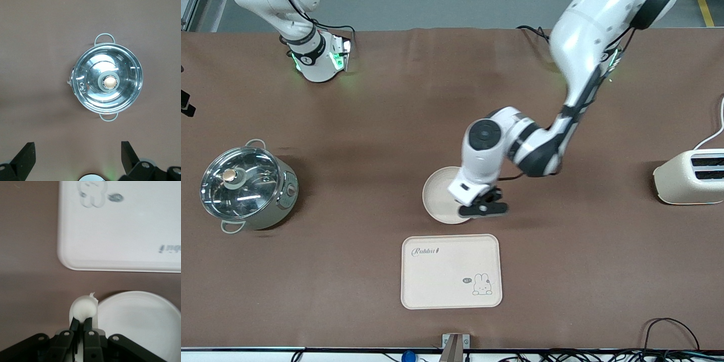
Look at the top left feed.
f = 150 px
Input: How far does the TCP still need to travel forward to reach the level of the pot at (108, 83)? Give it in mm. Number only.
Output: 288
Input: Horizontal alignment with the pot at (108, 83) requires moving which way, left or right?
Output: right
